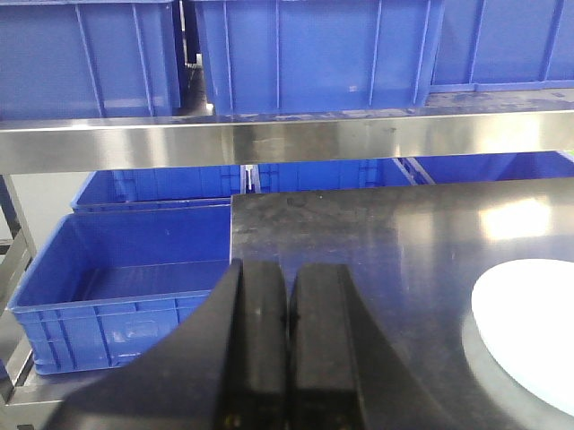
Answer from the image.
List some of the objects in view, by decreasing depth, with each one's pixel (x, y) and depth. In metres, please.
blue plastic crate: [161, 188], 1.435 m
blue plastic crate: [369, 173], 1.415 m
blue plastic crate: [482, 167], 1.330 m
blue plastic crate: [105, 288], 1.105 m
blue plastic crate: [485, 45], 0.719 m
stainless steel shelf: [540, 120], 0.603 m
blue plastic crate: [259, 55], 0.599 m
blue plastic crate: [60, 58], 0.568 m
white plate: [523, 310], 0.415 m

